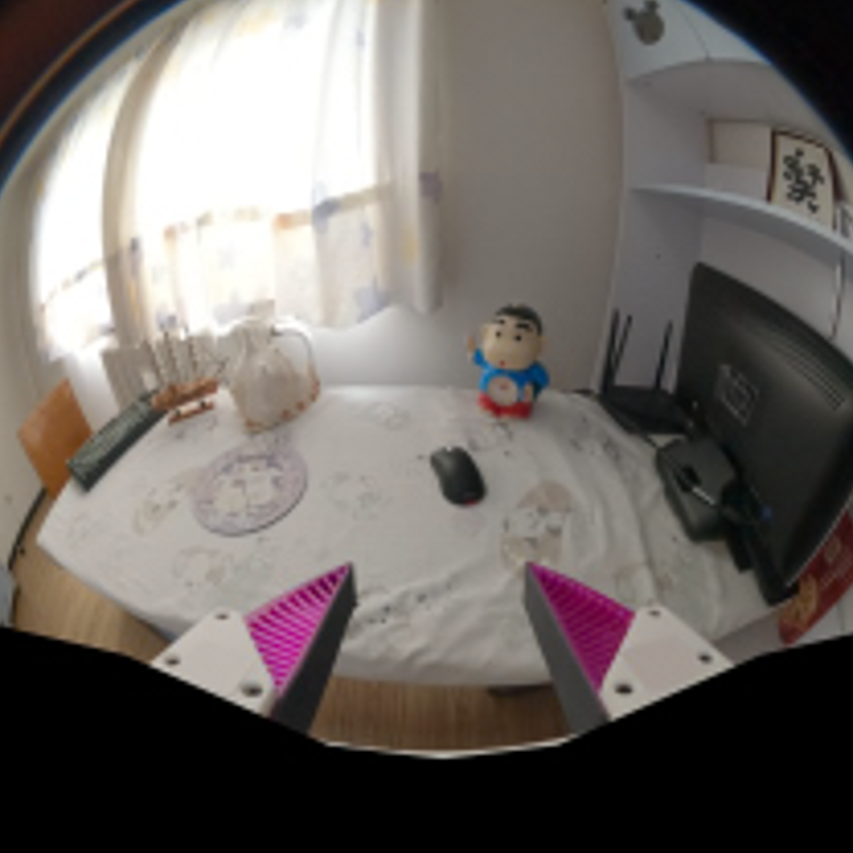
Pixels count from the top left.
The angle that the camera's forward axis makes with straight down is 54°.
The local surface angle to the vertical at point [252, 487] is 89°.
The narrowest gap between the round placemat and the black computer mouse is 213 mm.
